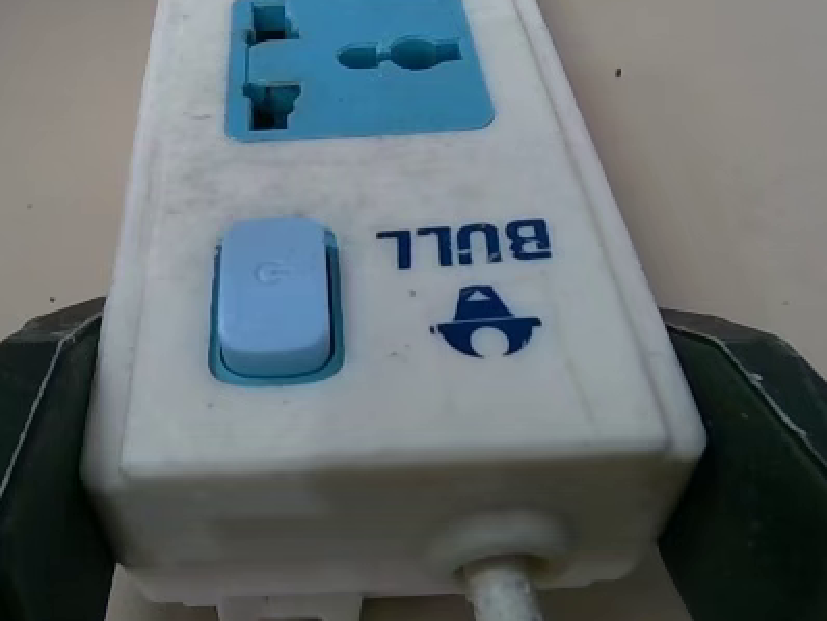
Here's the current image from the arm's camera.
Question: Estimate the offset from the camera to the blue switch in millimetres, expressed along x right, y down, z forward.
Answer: (-3, 4, 77)

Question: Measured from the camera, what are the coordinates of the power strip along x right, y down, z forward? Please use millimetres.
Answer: (7, 11, 74)

